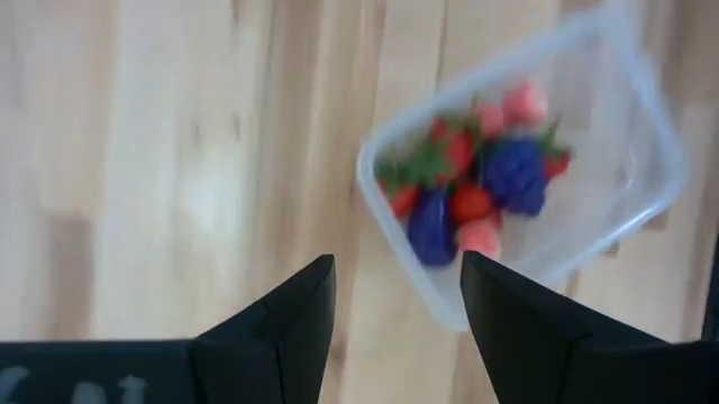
**Question:** For a two-finger grasp, how wide is the fruit at pixel (430, 226)? In centimetres, please.
**Answer:** about 3.1 centimeters

**Question:** The fruit at pixel (430, 226) — real length? In centimetres, please.
**Answer:** about 5.2 centimeters

